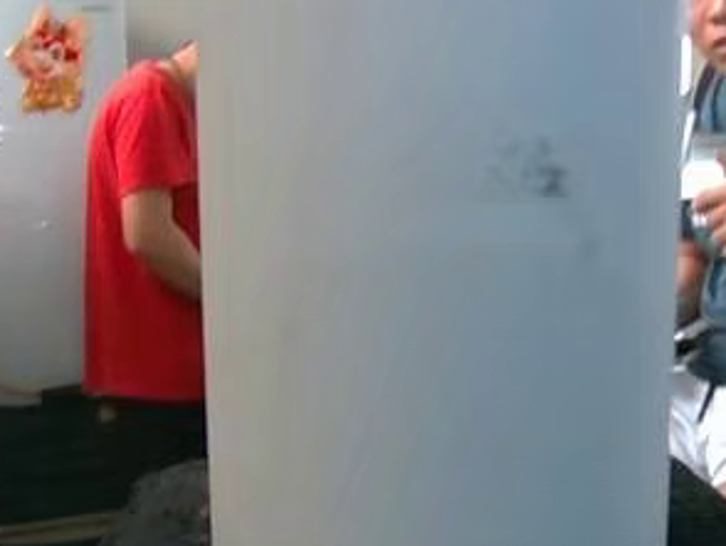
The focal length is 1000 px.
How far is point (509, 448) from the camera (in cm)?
6.0
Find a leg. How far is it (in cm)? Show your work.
Position in the image: (443, 423)
Endpoints: (211, 395), (665, 395)
Apparent size = 665 - 211 = 454 px
Real size ≈ 2.9 cm
Depth = focal length × real size / apparent size = 1000 × 2.9 / 454 = 6.4 cm
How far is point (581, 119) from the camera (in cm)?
6.0
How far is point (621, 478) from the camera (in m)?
0.06
